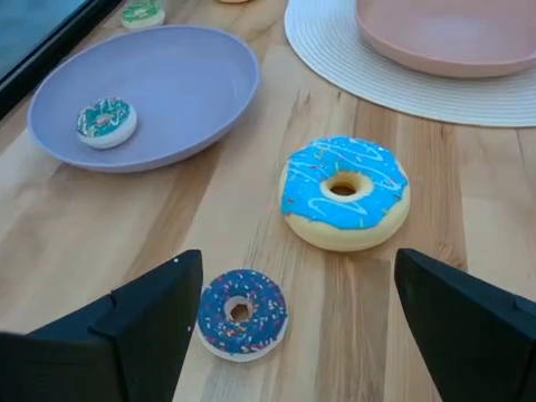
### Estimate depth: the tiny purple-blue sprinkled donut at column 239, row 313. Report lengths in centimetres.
19.3 centimetres

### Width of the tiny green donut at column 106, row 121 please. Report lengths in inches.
1.8 inches

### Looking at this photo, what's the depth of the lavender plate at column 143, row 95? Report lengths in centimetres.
32.0 centimetres

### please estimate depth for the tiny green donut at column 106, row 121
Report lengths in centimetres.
28.2 centimetres

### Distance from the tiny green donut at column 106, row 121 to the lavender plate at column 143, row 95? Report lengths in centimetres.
5.2 centimetres

